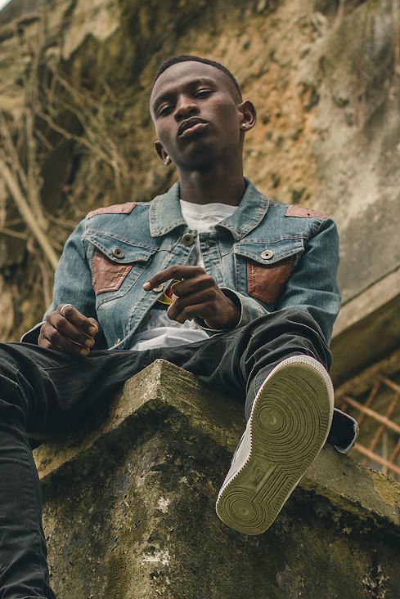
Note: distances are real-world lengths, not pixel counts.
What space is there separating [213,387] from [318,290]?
39 cm

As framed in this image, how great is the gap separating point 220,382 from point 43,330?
1.26ft

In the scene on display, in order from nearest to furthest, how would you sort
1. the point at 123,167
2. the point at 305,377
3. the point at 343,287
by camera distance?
1. the point at 305,377
2. the point at 343,287
3. the point at 123,167

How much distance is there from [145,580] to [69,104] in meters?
4.04

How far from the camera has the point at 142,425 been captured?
2520 mm

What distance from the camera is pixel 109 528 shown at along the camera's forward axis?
2.49 meters

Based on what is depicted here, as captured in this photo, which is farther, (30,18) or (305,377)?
(30,18)

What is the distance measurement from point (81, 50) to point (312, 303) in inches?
146

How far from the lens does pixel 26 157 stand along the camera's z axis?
20.3 ft

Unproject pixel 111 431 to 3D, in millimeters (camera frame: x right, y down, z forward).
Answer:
(-166, 248, 2552)

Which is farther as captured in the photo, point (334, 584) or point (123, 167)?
point (123, 167)

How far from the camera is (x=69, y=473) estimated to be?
8.61 feet

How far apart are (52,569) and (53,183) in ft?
11.8

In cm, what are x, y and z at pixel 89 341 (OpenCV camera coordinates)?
(-22, 8, 265)

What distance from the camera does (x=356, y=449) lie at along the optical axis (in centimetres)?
451

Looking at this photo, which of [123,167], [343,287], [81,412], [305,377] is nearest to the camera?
[305,377]

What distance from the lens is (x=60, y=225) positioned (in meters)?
5.82

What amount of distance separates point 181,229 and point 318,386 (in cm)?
84

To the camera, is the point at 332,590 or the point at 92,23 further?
the point at 92,23

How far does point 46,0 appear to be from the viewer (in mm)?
6686

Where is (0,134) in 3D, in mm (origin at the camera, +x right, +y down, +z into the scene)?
(-954, -789, 6403)

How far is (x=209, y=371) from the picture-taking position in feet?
8.62

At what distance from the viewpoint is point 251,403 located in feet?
7.45
